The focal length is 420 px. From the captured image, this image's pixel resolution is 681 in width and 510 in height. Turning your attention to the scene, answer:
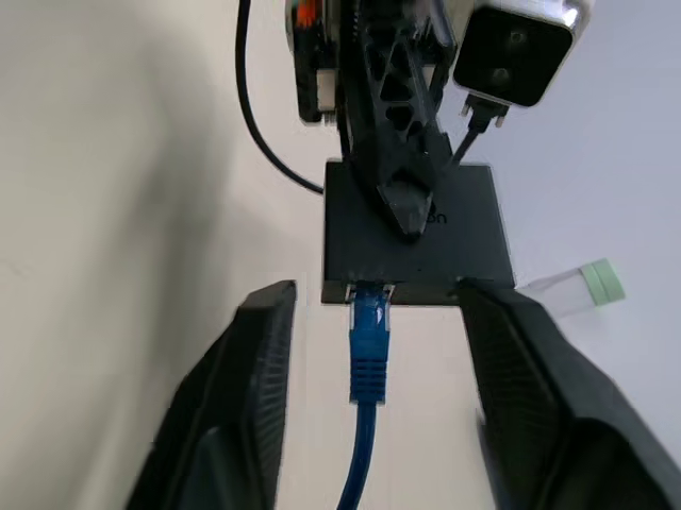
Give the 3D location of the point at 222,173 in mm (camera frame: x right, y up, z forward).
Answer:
(-76, 55, 283)

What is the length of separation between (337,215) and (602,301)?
0.610 meters

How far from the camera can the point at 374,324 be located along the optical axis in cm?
11.5

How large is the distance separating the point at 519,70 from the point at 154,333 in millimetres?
195

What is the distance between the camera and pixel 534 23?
15.7 cm

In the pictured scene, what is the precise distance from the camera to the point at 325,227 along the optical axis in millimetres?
117

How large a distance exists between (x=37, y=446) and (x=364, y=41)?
0.548 feet

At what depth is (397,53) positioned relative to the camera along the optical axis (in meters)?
0.129

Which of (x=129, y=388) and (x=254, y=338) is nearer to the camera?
(x=254, y=338)

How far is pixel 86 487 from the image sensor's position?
5.64 inches

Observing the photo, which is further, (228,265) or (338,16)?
(228,265)

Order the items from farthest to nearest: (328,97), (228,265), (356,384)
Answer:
1. (228,265)
2. (328,97)
3. (356,384)

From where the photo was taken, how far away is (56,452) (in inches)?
5.49

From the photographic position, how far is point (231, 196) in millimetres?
282

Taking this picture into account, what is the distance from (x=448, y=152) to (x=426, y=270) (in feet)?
0.118

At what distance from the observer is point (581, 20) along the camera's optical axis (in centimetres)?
15.9

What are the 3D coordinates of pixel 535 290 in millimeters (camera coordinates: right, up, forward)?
(310, -56, 645)

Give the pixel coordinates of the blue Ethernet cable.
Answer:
[369,343]
